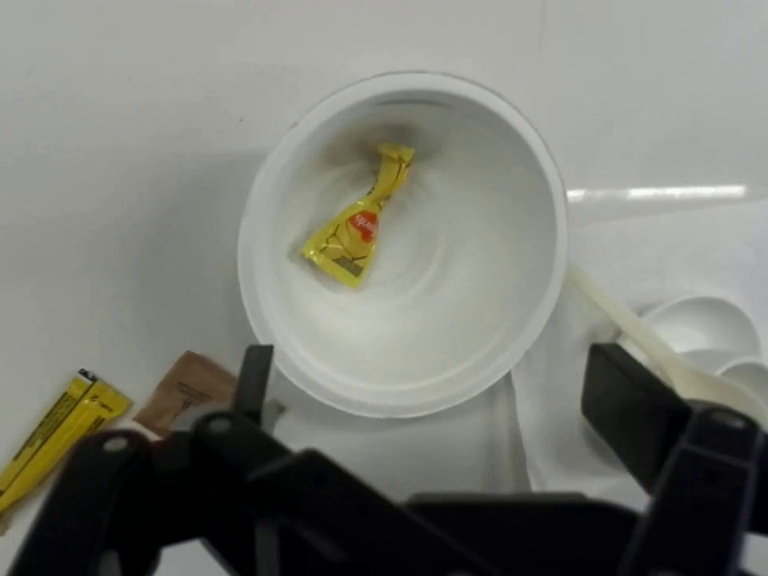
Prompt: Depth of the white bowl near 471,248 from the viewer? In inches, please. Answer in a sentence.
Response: From the viewpoint of this photo, the white bowl near 471,248 is 12.3 inches away.

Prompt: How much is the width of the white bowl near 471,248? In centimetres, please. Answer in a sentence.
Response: The physical width of the white bowl near 471,248 comes out to 15.3 centimetres.

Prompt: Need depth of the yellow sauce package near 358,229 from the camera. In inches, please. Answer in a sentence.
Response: The yellow sauce package near 358,229 lies at roughly 11.7 inches from the camera.

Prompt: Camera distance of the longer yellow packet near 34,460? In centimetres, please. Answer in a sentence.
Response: In camera coordinates, the longer yellow packet near 34,460 has a depth of 29.2 centimetres.

